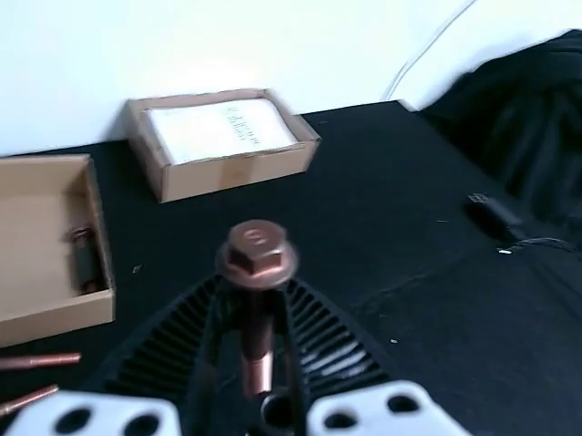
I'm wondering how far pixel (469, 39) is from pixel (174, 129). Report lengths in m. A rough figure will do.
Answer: 0.53
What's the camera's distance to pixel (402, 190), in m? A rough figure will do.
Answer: 0.54
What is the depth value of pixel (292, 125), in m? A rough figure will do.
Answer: 0.50
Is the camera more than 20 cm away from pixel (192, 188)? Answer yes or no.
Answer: yes
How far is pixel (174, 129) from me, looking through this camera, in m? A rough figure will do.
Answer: 0.45
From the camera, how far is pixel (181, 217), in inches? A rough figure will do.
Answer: 16
